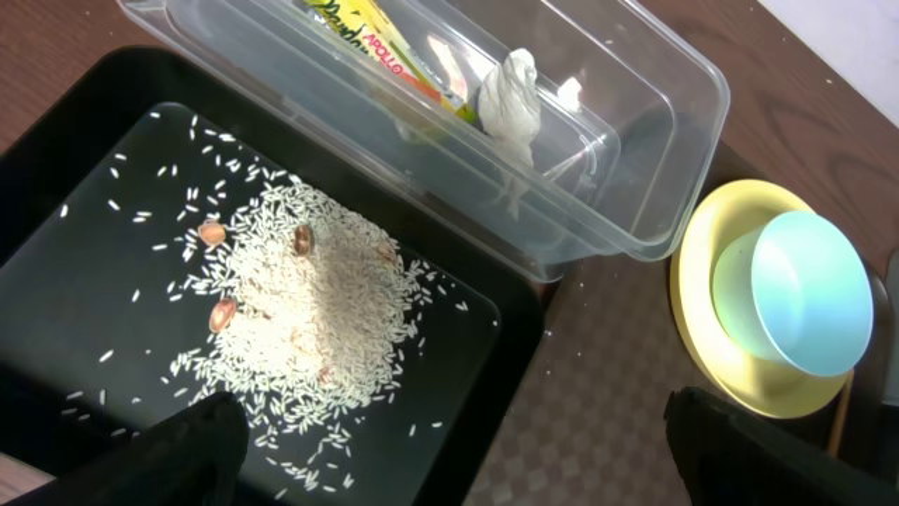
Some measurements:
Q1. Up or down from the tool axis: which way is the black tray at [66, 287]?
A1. down

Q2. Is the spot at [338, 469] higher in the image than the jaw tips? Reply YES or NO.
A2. NO

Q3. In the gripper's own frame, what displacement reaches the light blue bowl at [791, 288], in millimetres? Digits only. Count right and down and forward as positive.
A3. (+278, +115, +253)

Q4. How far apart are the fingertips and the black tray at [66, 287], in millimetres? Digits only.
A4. 249

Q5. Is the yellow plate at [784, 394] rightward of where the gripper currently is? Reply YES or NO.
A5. YES

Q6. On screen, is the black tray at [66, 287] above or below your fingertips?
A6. above

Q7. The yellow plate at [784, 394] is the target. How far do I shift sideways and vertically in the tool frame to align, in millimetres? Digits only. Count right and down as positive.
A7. (+262, +183)

